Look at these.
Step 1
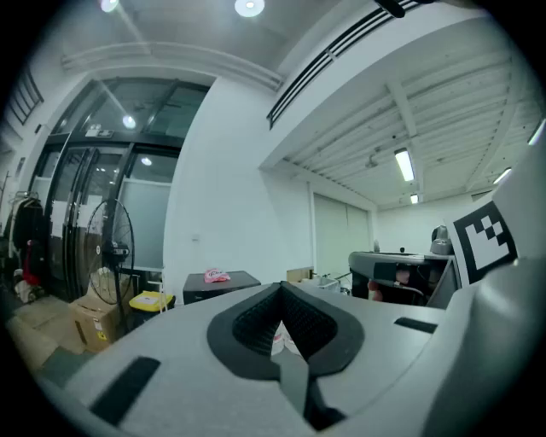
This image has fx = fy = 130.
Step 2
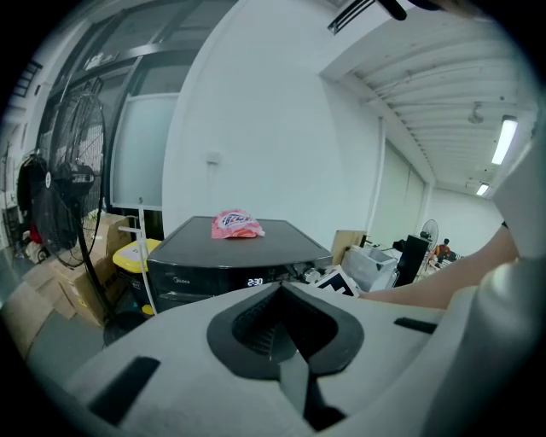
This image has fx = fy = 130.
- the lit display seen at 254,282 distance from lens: 0.35 m
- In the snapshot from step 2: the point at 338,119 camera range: 1.13 m
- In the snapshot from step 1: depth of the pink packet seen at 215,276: 1.05 m
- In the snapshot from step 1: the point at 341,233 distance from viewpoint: 3.45 m
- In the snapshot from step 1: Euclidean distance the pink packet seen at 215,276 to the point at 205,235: 0.68 m
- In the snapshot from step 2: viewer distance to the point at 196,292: 0.31 m
